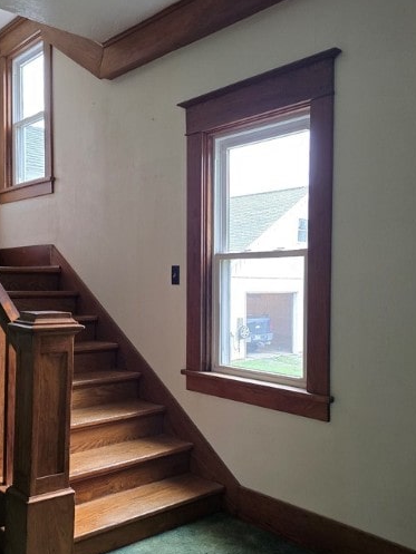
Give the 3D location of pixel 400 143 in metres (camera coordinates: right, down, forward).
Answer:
(0.74, -0.51, 2.16)

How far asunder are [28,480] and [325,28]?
86.3 inches

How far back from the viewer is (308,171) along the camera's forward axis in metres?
2.53

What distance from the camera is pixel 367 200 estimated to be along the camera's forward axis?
2.26 meters

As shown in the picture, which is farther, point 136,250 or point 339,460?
point 136,250

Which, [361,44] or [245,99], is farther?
[245,99]

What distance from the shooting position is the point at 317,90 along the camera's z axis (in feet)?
7.96

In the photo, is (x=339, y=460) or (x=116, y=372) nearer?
(x=339, y=460)

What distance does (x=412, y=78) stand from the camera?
6.99ft

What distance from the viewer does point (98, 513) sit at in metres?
2.44

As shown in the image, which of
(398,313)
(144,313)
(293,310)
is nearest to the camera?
(398,313)

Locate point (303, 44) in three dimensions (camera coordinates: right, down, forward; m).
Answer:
(0.42, -1.02, 2.50)

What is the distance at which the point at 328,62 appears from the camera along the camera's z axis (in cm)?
239

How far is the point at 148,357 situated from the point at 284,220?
4.00ft

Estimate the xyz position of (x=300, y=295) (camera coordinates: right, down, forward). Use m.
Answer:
(0.43, 0.09, 2.58)

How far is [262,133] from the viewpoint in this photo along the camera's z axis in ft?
9.08

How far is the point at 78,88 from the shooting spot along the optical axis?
387 cm

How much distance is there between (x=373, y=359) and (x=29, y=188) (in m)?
3.11

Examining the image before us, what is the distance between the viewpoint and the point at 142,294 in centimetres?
335

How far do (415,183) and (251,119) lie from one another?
942 mm

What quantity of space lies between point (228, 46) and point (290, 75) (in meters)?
0.48

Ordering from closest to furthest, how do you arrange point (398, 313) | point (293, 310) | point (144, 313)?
point (398, 313) < point (293, 310) < point (144, 313)

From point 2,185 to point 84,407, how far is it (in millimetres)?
2464
